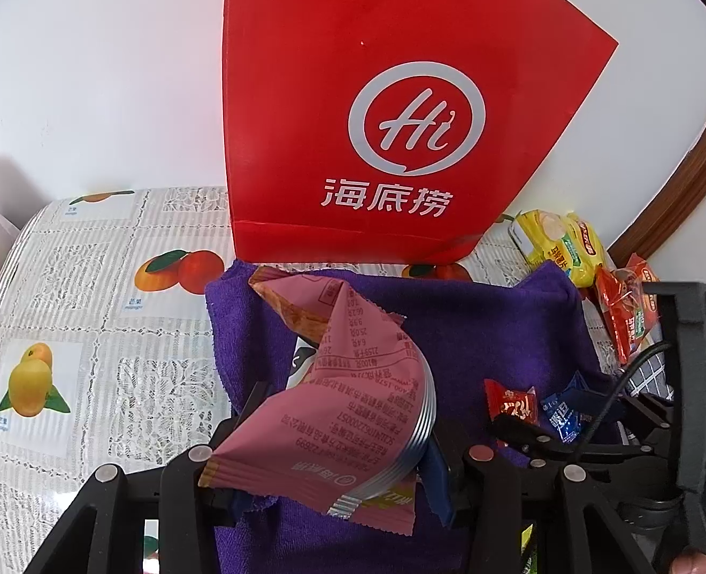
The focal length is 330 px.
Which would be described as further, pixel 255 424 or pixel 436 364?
pixel 436 364

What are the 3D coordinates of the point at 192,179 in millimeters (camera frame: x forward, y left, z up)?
(315, 173, 120)

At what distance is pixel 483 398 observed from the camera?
24.3cm

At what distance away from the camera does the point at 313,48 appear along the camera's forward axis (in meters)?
0.129

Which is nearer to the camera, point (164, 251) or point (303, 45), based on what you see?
point (303, 45)

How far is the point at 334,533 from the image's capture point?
0.163 meters

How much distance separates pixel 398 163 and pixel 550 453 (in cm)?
19.2

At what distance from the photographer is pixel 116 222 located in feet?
0.889

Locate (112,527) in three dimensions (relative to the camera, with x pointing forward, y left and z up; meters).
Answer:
(0.040, 0.050, -0.049)

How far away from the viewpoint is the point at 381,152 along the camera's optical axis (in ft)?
0.634

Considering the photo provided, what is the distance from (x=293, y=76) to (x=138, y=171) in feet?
0.819

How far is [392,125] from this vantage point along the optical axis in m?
0.176

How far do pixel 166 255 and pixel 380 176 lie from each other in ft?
0.656

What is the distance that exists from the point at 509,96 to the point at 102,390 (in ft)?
1.109

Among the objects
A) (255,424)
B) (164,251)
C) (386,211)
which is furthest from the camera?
(164,251)

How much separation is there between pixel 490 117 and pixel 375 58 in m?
0.081

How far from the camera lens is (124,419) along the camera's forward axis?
0.174 meters

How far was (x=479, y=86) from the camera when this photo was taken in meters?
0.153

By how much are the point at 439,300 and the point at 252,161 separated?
0.180 m

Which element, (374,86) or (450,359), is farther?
(450,359)

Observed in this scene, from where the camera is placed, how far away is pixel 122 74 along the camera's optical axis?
195 mm

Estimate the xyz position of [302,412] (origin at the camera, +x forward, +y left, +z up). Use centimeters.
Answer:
(7.2, 1.2, -2.9)

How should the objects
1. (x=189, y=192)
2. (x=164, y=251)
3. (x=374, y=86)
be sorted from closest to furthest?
1. (x=374, y=86)
2. (x=164, y=251)
3. (x=189, y=192)
